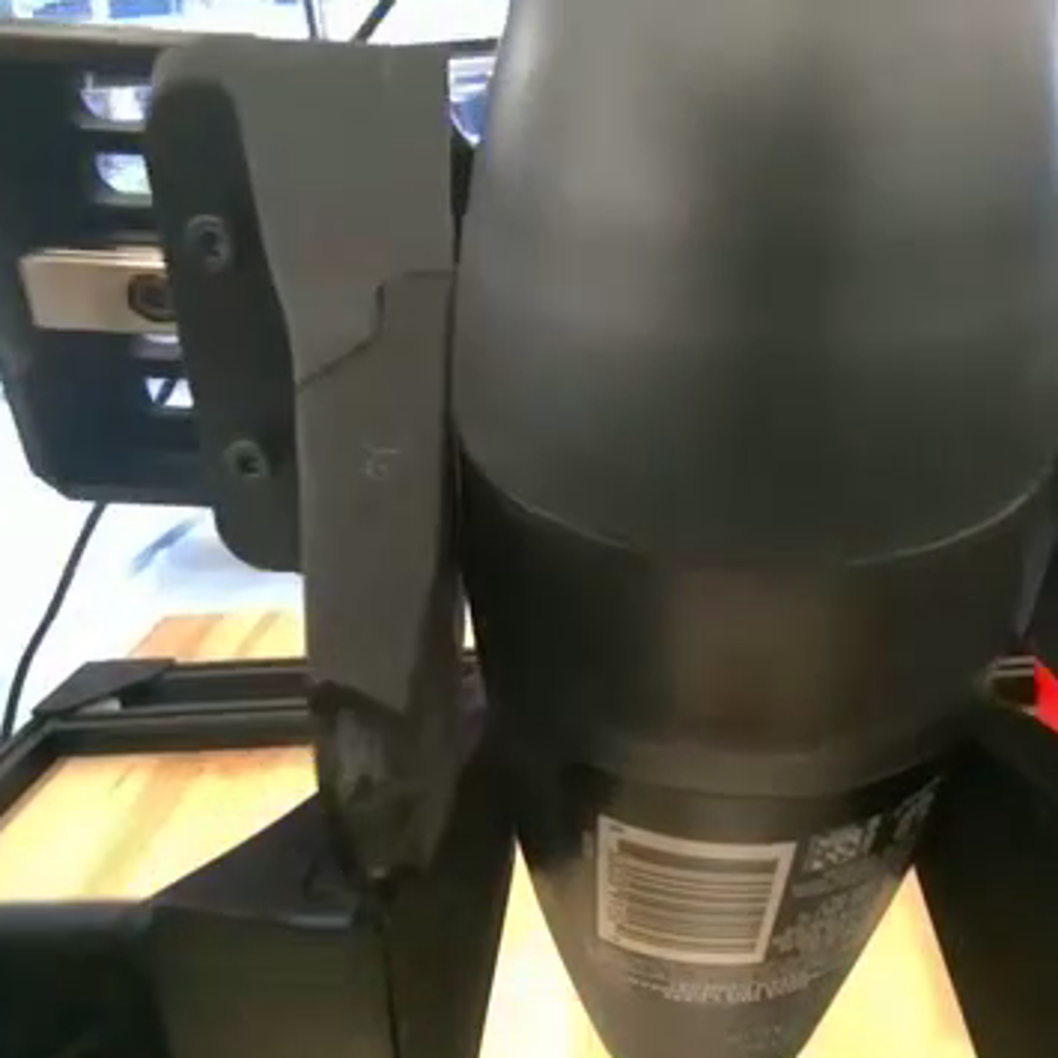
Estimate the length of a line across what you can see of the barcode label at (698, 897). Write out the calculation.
Actual size ≈ 1.5 cm
Edge pixels: (600, 883), (777, 909)
Size in the image = √((777 - 600)² + (909 - 883)²) = 179 px
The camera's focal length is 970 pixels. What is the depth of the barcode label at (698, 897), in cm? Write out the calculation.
Depth = focal length × actual size / size in the image = 970 × 1.5 / 179 = 8.1 cm
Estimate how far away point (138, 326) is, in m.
0.120
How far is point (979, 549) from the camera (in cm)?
6.7
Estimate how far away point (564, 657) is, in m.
0.072
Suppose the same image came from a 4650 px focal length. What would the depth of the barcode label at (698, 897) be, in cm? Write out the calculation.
Depth = focal length × actual size / size in the image = 4650 × 1.5 / 179 = 39.0 cm
